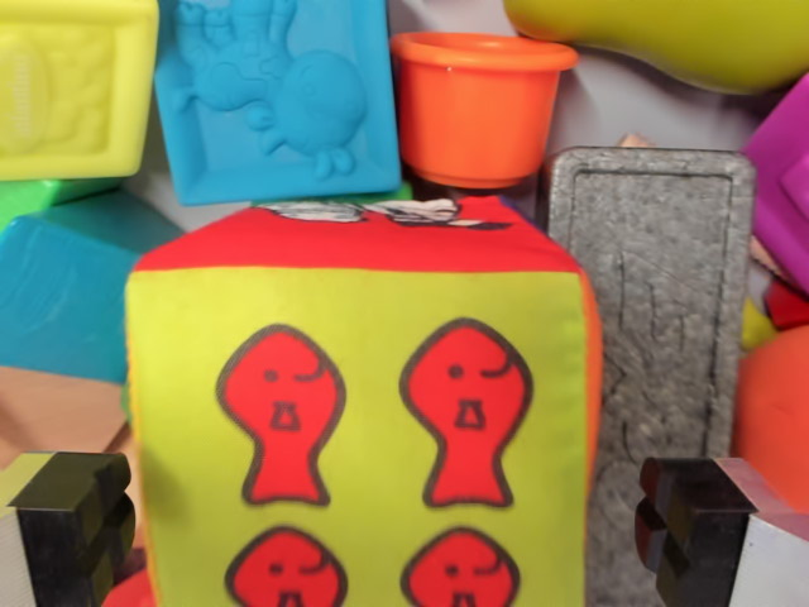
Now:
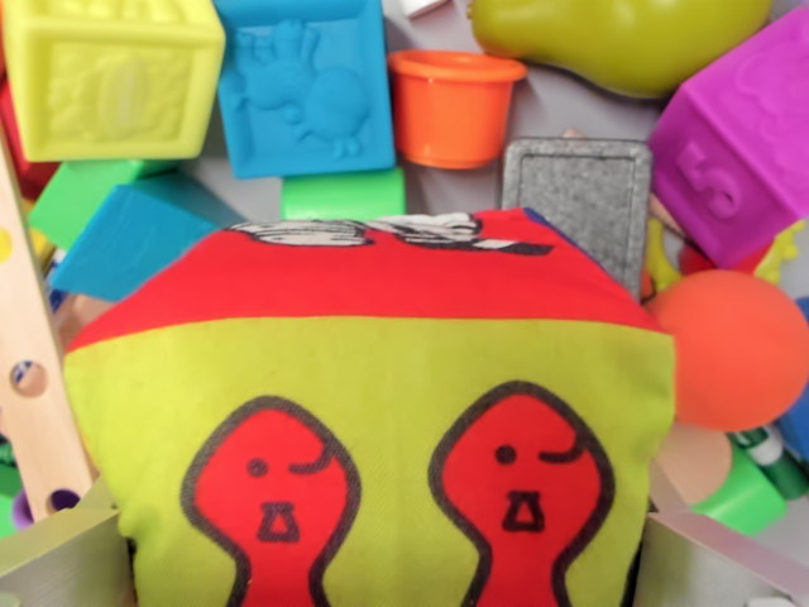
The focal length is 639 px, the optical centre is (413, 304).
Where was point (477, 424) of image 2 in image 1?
moved
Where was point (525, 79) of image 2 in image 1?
[574, 70]
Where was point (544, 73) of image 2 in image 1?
[599, 64]
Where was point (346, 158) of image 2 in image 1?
[335, 177]
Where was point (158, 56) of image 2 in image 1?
[62, 35]
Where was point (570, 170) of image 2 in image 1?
[642, 191]
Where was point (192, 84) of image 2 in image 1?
[118, 75]
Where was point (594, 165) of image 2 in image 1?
[675, 184]
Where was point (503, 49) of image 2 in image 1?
[546, 30]
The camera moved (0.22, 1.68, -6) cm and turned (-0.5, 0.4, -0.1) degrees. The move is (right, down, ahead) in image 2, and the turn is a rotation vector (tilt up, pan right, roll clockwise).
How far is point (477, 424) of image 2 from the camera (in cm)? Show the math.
Same point in image 1: it moved, so can't triangulate
Estimated depth ~ 7.5 cm
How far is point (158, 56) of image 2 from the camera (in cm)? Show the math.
Same point in image 1: (62, 35)
Lens distortion: small
Corrected for the turn = (62, 35) rotated by (0.5, -0.4, 0.1) degrees = (55, 27)
Shift in x = 55 - 158 = -103 px
Pixels from centre = 55 - 413 = -358 px
Depth = (focal length * move right - pixels from centre * move ahead) / shift = (639 * 0.22 - (-358) * (-6)) / (-103) = (140.58 - 2148) / (-103) = -2007.42 / (-103) = 19.5 cm
